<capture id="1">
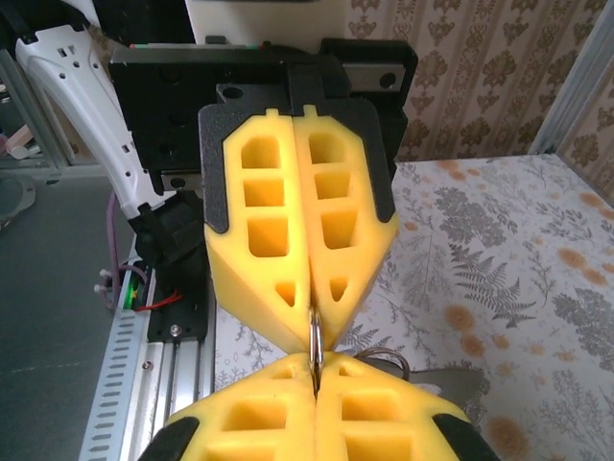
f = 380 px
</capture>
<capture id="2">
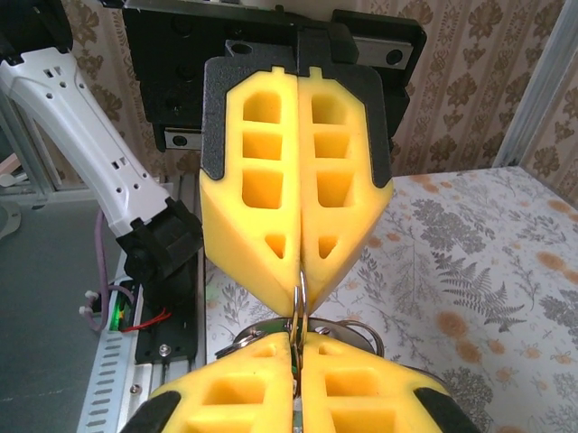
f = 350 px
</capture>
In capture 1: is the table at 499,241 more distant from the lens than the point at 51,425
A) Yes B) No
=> A
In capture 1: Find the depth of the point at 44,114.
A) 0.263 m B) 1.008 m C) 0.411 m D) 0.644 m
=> D
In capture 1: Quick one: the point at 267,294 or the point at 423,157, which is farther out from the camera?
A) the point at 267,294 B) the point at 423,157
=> B
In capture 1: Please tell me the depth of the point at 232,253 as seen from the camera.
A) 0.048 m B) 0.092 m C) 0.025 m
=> B
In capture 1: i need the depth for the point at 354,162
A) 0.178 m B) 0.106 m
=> B
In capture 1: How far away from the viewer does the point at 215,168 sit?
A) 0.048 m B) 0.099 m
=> B
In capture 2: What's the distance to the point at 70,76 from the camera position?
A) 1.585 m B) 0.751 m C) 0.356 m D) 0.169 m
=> C
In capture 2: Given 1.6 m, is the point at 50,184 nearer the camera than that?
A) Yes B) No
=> A
